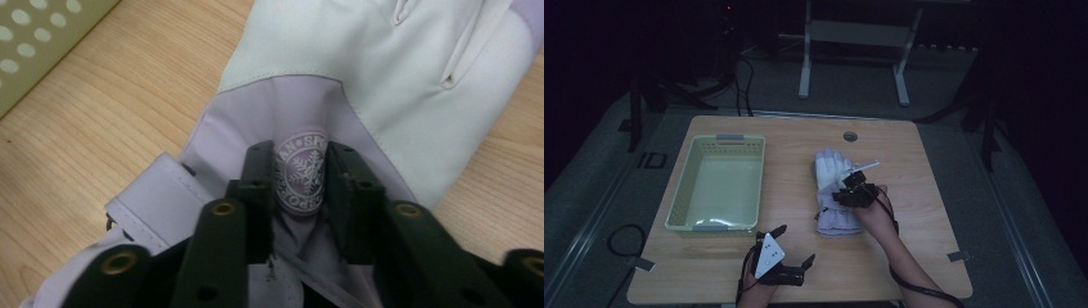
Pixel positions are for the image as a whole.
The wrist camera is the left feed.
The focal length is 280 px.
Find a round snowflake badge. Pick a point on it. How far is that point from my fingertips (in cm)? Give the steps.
Where the fingertips would meet: at (293, 170), depth ≈ 11.2 cm
Round snowflake badge: at (302, 175), depth ≈ 9.2 cm
Forward = object depth − fingertip depth = 9.2 − 11.2 = -2.0 cm
Right of the fingertips ≈ 0.1 cm
Down from the fingertips ≈ 0.1 cm
Distance = √(forward² + right² + down²) = √((-2.0)² + 0.1² + 0.1²) = 2.0 cm
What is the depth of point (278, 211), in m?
0.095
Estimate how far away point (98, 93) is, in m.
0.198
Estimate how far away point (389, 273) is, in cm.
6.4
